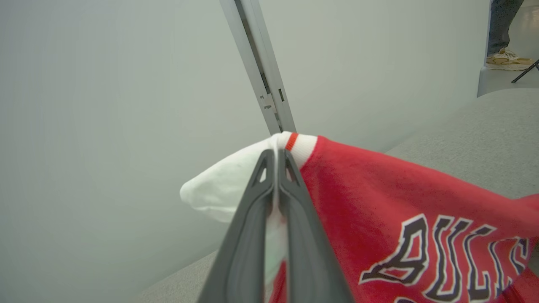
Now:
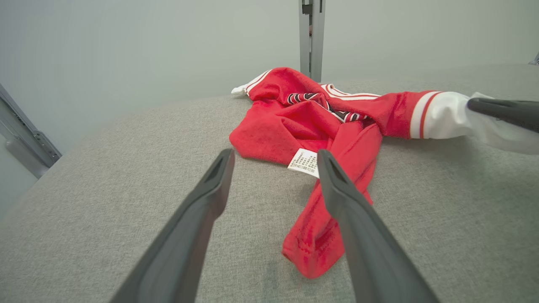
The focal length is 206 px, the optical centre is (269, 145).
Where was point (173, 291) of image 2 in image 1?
on the gripper
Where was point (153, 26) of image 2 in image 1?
[100, 172]
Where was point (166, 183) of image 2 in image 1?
out of view
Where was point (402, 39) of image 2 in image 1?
[376, 97]
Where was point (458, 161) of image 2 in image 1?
out of view
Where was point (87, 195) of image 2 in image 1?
out of view
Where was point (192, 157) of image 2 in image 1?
out of view
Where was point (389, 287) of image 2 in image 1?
on the gripper
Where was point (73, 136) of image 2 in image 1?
out of view
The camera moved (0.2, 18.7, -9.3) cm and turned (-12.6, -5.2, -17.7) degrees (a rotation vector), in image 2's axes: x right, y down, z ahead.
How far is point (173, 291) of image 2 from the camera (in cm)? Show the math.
Same point in image 1: it moves with the camera, so can't triangulate
Depth by eye: about 5.1 cm
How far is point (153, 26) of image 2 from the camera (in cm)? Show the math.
Same point in image 1: (100, 172)
Lens distortion: too large to triangulate
Depth by eye: about 57.3 cm
